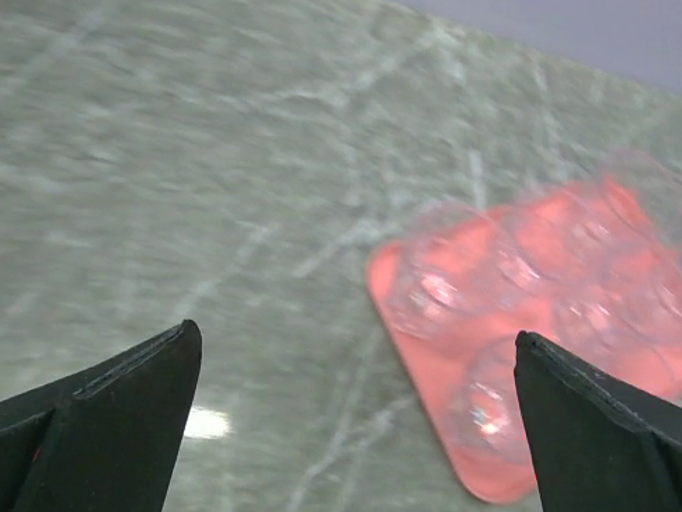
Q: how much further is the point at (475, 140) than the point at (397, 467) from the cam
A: 0.146 m
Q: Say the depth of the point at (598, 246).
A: 0.521 m
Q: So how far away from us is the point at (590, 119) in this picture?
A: 0.597 m
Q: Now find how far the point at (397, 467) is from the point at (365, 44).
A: 0.406 m
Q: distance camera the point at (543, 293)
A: 0.484 m
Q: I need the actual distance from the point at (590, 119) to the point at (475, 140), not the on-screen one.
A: 0.158 m
